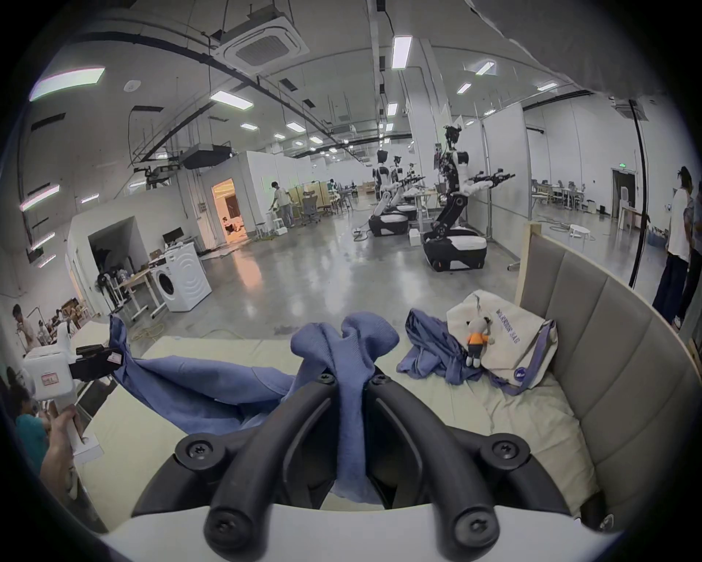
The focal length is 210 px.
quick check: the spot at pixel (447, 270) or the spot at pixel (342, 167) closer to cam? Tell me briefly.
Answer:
The spot at pixel (447, 270) is closest.
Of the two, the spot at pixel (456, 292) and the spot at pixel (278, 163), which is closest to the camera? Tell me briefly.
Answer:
The closer one is the spot at pixel (456, 292).
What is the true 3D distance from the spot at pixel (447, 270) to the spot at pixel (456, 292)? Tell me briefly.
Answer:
That's roughly 44 centimeters.
